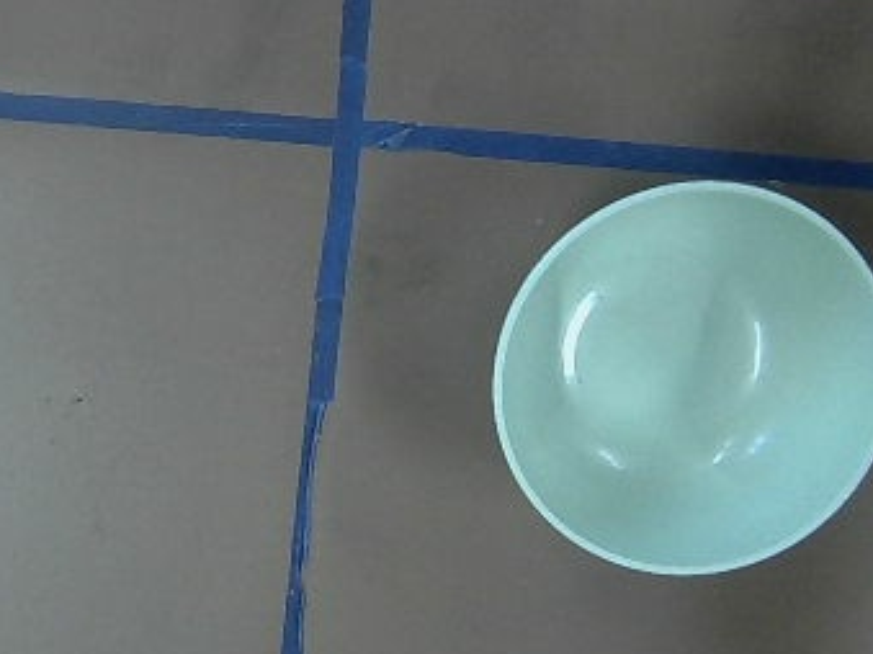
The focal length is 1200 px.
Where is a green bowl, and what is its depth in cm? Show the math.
Location: (699, 348)
Edges: (695, 184), (695, 572)
Size in pixels = 572 - 184 = 388 px
Real size ≈ 13.4 cm
Depth = focal length · real size / size in pixels = 1200 · 13.4 / 388 = 41.4 cm
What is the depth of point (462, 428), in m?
0.466
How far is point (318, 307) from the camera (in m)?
0.458
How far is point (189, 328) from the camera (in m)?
0.460
